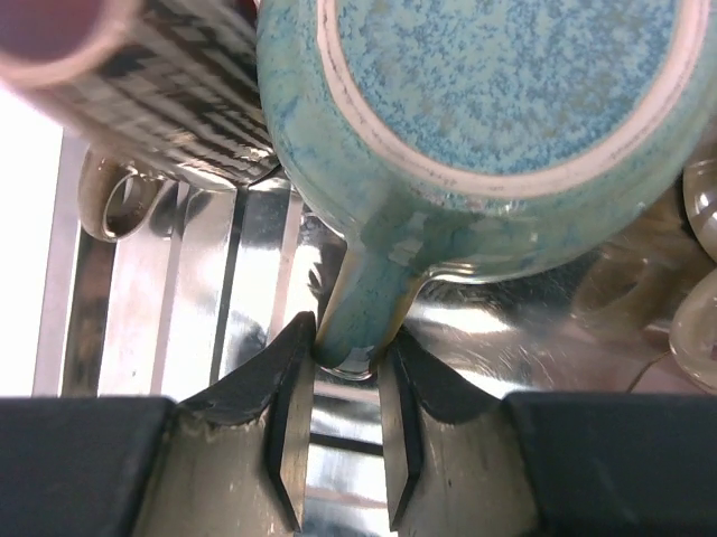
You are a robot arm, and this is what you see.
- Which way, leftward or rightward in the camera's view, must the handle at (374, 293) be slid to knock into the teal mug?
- rightward
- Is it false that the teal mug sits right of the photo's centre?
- no
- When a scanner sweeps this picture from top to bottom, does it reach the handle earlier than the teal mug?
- no
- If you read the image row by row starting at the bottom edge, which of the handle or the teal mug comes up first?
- the handle
